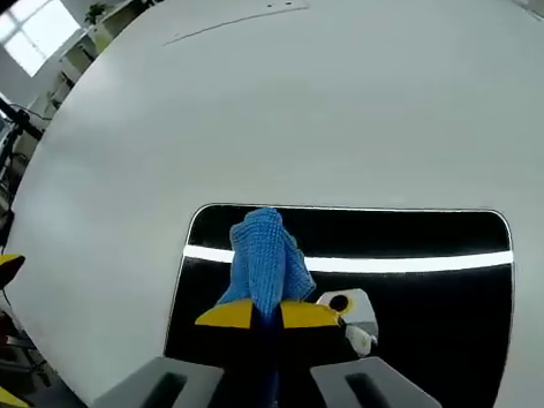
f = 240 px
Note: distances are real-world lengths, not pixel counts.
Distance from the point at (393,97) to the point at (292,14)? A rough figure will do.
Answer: About 10 inches
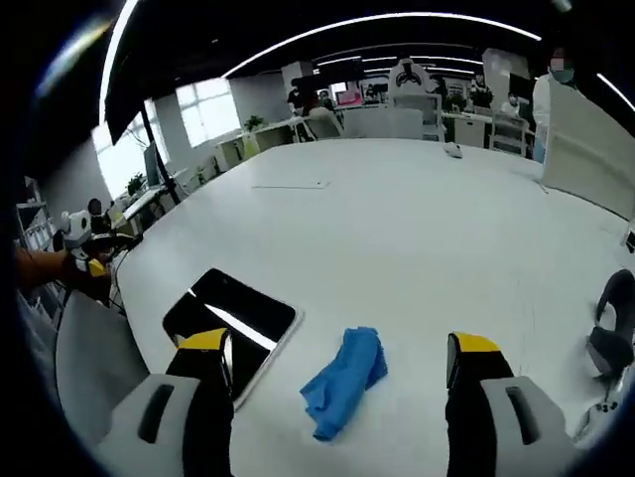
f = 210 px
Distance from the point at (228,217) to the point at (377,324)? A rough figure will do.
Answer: About 19 inches
